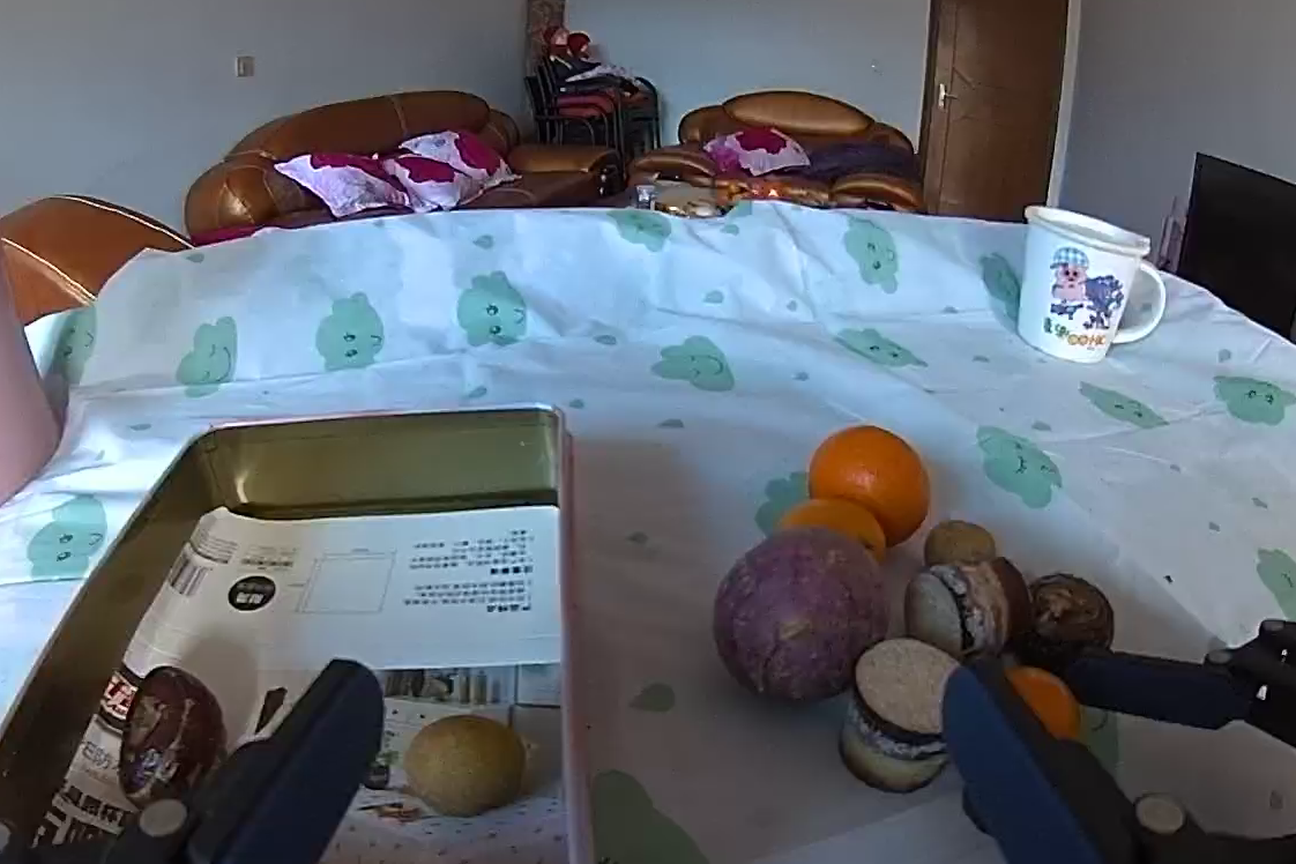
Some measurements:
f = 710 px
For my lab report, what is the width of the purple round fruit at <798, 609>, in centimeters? 4.2
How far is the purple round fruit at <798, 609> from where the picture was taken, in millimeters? 173
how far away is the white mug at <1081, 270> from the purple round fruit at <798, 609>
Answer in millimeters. 386
